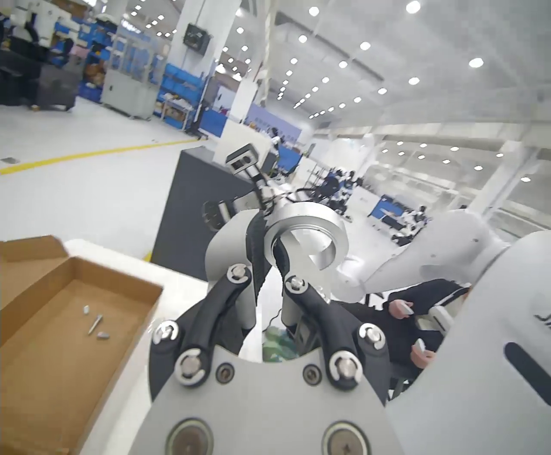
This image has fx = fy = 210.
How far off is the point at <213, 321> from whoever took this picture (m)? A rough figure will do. 0.07 metres
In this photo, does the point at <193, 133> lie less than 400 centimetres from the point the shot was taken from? no
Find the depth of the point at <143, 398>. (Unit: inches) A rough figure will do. 14 inches
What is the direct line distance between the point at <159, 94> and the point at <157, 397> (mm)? 6954 millimetres
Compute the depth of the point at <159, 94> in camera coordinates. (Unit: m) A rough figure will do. 5.24 metres
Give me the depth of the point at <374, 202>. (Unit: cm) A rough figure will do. 649 centimetres
